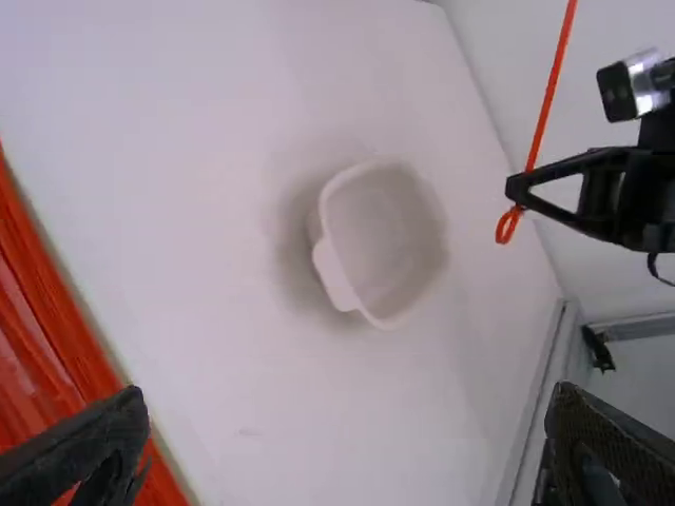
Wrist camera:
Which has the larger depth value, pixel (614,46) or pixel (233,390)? pixel (614,46)
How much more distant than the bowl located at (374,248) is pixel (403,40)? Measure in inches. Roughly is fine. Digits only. 8
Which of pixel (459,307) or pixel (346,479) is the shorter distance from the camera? pixel (346,479)
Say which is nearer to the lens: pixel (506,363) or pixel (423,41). pixel (506,363)
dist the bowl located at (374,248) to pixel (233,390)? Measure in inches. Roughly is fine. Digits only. 9
